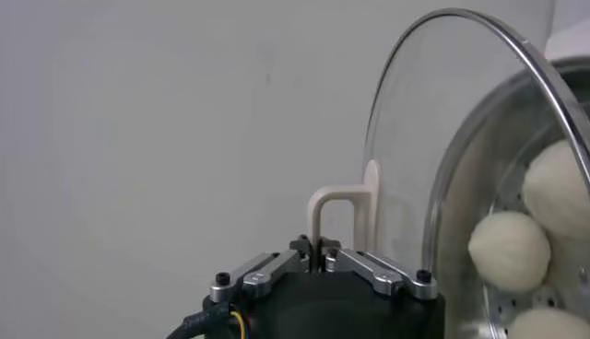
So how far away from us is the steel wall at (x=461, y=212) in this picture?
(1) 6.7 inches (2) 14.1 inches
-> (2) 14.1 inches
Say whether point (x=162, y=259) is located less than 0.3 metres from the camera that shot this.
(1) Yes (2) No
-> (2) No
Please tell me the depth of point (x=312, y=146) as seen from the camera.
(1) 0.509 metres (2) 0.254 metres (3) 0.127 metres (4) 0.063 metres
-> (1) 0.509 metres
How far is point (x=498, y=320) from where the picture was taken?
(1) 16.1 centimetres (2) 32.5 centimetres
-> (2) 32.5 centimetres
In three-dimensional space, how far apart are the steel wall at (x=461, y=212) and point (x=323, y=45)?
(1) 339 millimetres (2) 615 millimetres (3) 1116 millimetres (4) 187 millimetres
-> (1) 339 millimetres
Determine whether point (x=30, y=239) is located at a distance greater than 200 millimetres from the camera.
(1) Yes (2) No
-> (1) Yes
